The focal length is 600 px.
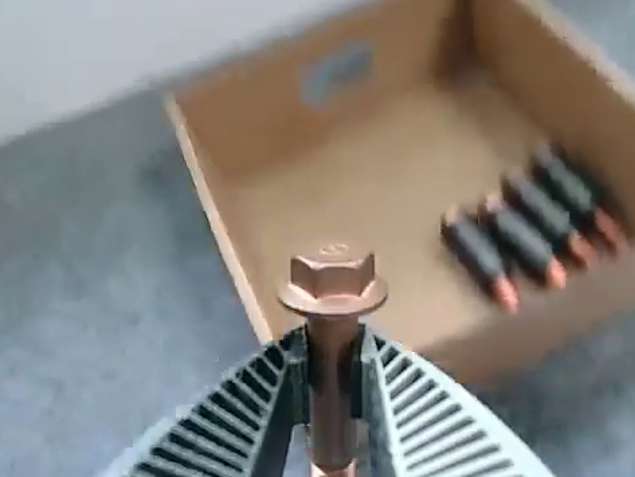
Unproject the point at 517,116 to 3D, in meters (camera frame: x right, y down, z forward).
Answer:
(0.113, -0.069, 0.338)

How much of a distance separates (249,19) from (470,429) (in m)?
0.41

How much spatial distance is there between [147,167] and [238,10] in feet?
0.44

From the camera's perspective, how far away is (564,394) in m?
0.25

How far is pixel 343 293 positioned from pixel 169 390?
0.21 metres

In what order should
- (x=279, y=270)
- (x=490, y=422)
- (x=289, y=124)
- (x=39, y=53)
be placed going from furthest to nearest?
(x=39, y=53) > (x=289, y=124) > (x=279, y=270) > (x=490, y=422)

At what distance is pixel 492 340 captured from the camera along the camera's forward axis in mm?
226

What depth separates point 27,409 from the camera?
31.7 cm

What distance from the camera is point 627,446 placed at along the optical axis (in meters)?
0.23

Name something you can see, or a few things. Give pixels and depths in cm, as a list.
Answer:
- copper-coloured bolt (332, 284): 11.5 cm

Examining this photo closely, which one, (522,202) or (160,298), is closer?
(522,202)

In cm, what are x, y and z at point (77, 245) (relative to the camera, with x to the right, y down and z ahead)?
(-14.4, 0.4, 37.4)

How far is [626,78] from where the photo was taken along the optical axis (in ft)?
1.08

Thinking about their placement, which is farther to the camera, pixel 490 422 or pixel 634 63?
pixel 634 63

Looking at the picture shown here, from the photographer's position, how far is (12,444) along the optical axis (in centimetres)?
30.7

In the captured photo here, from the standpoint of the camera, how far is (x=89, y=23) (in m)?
0.41

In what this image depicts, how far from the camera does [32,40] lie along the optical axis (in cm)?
41.2

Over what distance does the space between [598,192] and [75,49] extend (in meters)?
0.34
